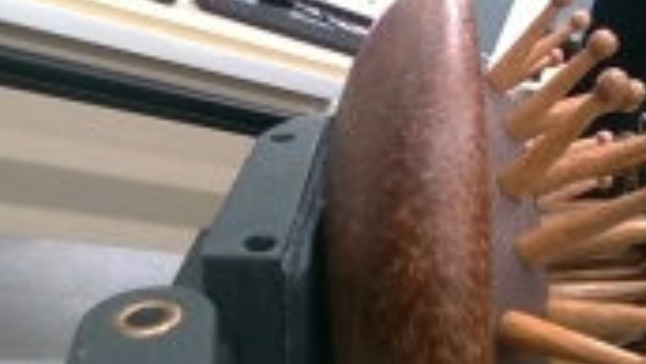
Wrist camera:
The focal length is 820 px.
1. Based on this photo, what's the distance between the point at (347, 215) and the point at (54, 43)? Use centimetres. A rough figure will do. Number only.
122
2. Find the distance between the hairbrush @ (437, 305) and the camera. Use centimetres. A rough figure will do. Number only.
8
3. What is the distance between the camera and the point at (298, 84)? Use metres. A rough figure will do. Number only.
1.41
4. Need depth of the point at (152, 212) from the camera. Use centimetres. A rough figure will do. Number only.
147
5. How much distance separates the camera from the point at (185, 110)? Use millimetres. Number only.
1053
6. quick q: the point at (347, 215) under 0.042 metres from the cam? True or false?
false
